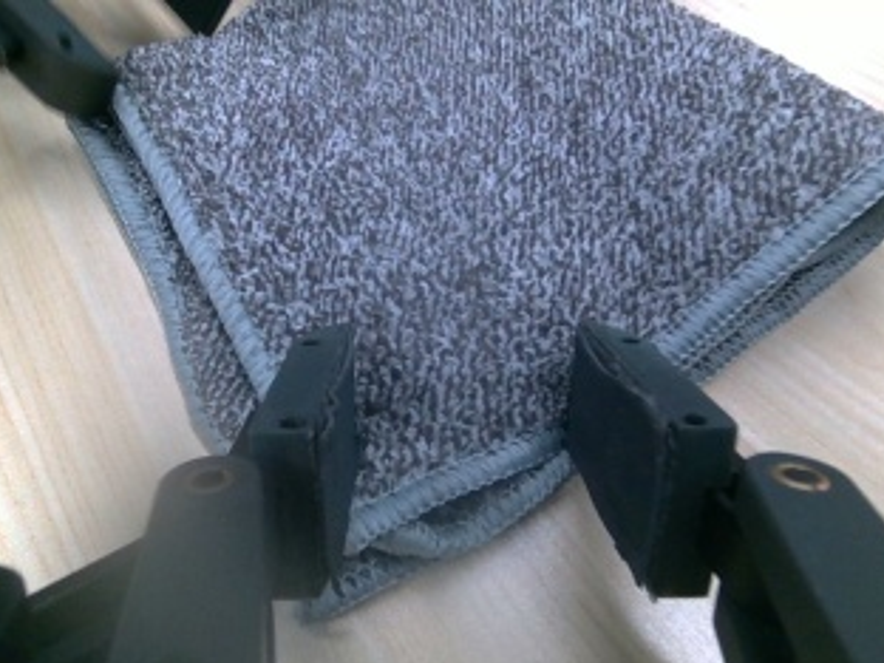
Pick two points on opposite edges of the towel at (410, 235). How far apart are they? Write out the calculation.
Real size ≈ 13.9 cm
Edges: (176, 375), (743, 37)
Size in the image = √((743 - 176)² + (375 - 37)²) = 660 px
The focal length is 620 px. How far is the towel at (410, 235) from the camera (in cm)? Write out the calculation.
Depth = focal length × real size / size in the image = 620 × 13.9 / 660 = 13.1 cm
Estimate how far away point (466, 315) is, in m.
0.099
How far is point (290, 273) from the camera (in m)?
0.107
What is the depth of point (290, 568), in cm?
6.9
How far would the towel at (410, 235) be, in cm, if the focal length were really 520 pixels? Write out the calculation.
Depth = focal length × real size / size in the image = 520 × 13.9 / 660 = 11.0 cm
